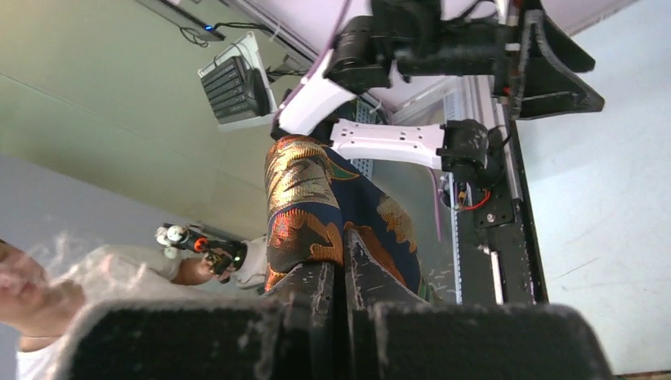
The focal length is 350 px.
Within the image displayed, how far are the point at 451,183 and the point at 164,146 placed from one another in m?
1.305

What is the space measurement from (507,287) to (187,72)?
4.151 ft

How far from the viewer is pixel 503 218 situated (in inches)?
23.22

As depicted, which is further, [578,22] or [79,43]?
[79,43]

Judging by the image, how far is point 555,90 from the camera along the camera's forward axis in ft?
1.095

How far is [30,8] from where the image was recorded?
1.048 m

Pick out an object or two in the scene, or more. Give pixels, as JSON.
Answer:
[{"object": "tie", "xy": [307, 196]}]

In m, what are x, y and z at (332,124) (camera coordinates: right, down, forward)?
(-0.006, -0.120, 0.649)

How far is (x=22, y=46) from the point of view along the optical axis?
44.00 inches

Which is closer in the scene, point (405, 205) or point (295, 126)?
point (295, 126)

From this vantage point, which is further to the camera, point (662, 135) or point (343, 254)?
point (662, 135)

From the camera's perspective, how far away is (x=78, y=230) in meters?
1.489

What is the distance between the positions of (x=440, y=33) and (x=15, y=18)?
4.314ft

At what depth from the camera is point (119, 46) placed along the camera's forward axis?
1191 mm

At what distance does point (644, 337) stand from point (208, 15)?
91.5 centimetres

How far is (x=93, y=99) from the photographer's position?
1312 millimetres

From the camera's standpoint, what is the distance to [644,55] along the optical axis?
1.705 feet

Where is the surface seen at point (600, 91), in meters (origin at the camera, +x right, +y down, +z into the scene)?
(0.424, -0.157, 0.549)
